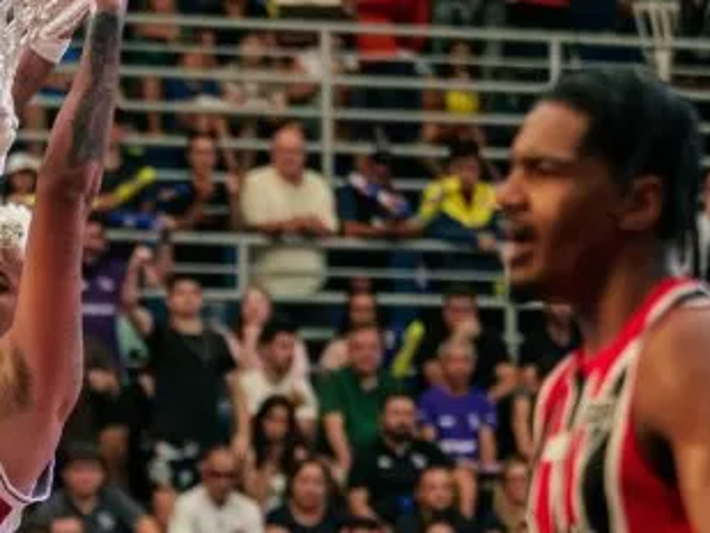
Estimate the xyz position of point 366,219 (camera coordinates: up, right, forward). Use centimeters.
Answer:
(27, 7, 1617)

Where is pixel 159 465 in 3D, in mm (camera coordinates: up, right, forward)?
(-987, -969, 13855)

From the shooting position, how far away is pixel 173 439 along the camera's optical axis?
13.9 m

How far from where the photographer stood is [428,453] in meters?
14.2

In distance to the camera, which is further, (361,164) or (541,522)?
(361,164)

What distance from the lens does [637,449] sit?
3.68m

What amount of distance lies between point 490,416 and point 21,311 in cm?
876

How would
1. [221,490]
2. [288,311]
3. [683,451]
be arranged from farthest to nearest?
1. [288,311]
2. [221,490]
3. [683,451]

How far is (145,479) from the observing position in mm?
13828

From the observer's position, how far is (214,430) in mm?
14089

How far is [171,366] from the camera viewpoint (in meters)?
14.1

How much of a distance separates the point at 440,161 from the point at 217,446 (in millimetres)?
3684

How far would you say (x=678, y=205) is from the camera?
12.7ft

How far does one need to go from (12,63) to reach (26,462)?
3.69 ft

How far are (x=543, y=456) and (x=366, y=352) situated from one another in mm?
10688

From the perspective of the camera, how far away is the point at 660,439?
3661 millimetres

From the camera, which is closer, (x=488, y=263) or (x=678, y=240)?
(x=678, y=240)

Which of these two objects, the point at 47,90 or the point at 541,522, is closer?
the point at 541,522

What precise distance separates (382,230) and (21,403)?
992 cm

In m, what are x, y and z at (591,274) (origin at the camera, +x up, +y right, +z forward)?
(-0.01, 0.32, 3.85)

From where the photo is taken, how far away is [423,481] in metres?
13.7

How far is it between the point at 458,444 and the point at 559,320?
1106 millimetres

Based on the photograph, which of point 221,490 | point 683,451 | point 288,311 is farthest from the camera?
point 288,311
